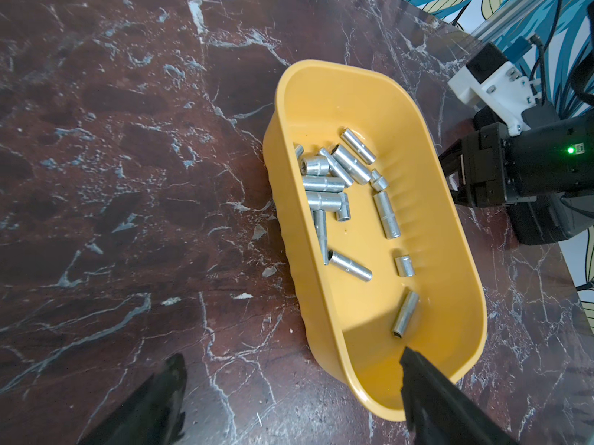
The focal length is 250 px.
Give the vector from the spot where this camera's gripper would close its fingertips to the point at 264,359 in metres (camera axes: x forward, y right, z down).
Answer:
(0.092, -0.024, 0.046)

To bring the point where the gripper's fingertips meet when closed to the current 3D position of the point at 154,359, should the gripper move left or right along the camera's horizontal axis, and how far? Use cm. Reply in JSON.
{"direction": "left", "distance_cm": 8.9}

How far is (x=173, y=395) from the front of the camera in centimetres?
8.3

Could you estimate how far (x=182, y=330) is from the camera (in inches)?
6.57

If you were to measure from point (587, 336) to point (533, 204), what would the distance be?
0.917 feet

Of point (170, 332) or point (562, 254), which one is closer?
point (170, 332)

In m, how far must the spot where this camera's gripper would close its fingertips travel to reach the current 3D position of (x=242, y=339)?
0.10

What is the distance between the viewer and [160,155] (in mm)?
188

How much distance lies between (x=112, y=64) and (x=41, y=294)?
0.519ft

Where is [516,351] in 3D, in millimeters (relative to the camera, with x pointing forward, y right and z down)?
(342, 298, 165)

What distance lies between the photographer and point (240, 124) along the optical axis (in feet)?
0.74

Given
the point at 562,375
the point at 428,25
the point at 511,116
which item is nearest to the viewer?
the point at 511,116

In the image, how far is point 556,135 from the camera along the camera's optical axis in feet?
0.67

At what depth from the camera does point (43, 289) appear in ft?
0.46

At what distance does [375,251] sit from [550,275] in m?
0.42

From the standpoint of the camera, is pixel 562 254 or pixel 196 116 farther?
pixel 562 254

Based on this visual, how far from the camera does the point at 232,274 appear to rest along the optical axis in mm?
192

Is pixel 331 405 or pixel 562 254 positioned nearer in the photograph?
pixel 331 405

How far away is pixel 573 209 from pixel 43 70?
62.9 centimetres

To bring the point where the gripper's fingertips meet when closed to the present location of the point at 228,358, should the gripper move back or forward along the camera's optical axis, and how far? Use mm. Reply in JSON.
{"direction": "forward", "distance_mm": 81}

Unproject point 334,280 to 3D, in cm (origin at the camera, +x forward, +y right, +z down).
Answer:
(22.9, 3.4, 5.0)

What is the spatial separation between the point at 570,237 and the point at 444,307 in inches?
11.80

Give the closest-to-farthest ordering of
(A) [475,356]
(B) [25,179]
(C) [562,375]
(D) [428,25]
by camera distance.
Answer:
(B) [25,179], (A) [475,356], (C) [562,375], (D) [428,25]

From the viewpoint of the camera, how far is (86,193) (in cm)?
16.0

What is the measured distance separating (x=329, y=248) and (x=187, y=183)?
13.3cm

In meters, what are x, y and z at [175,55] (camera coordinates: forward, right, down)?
(0.213, -0.105, -0.135)

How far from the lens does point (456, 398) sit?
0.07m
